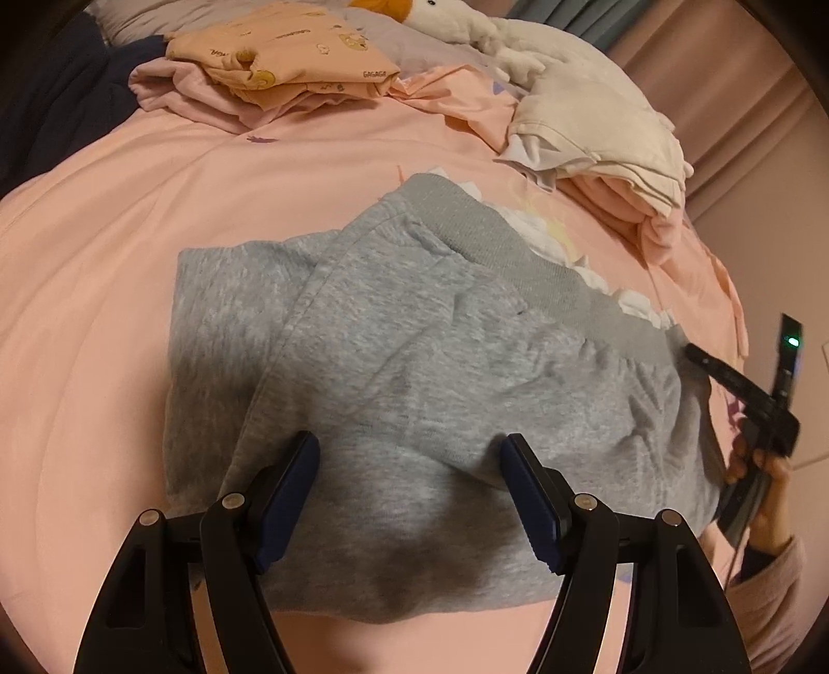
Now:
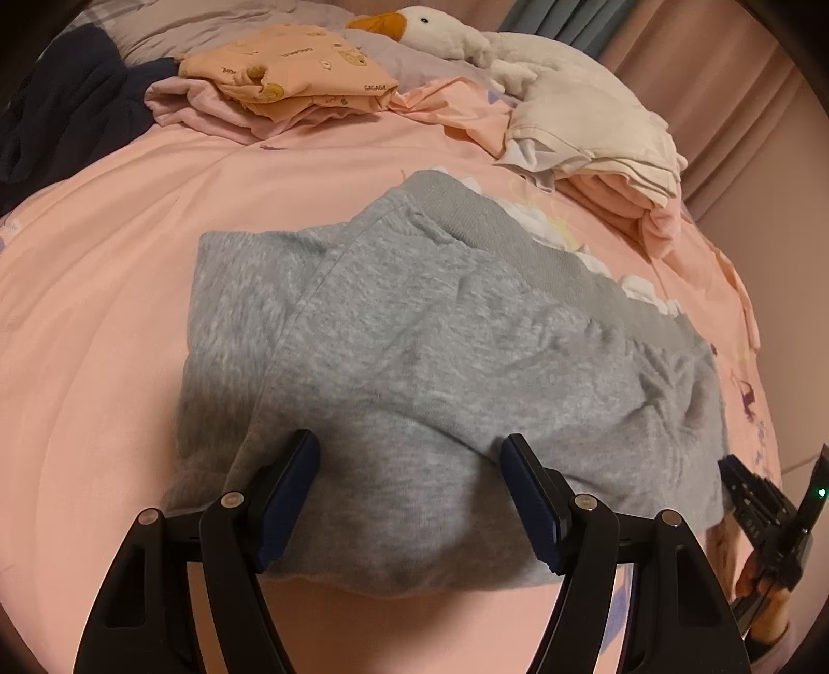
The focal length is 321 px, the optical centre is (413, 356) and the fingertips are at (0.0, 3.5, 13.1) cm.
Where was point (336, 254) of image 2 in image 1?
[325, 272]
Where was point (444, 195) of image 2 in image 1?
[442, 201]
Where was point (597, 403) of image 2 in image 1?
[588, 431]
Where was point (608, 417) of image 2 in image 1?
[598, 445]
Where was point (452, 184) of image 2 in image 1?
[450, 188]
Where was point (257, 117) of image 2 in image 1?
[246, 104]
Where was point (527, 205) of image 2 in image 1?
[526, 209]
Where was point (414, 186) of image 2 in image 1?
[411, 191]
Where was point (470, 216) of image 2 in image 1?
[469, 226]
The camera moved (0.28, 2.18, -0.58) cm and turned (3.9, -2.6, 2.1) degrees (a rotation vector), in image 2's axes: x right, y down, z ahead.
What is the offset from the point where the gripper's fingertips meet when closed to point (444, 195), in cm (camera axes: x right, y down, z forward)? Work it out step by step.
Same point in image 1: (442, 201)
Lens distortion: too large to triangulate
Estimated depth: about 18.0 cm
Right of the camera: about 1.9 cm
Down from the camera: about -9.9 cm
Offset = (right, down, depth) - fingertips = (1.9, -9.9, 18.0) - (0.0, 3.5, 13.1) = (1.9, -13.4, 4.9) cm
If I closed now, would that point be between the fingertips? no
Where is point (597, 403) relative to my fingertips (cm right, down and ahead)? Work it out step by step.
Same point in image 1: (588, 431)
Lens distortion: too large to triangulate
Estimated depth: about 13.8 cm
Right of the camera: about 9.0 cm
Down from the camera: about 2.3 cm
Offset = (right, down, depth) - fingertips = (9.0, 2.3, 13.8) - (0.0, 3.5, 13.1) = (9.0, -1.2, 0.7) cm
If I closed now, would that point be between the fingertips? no
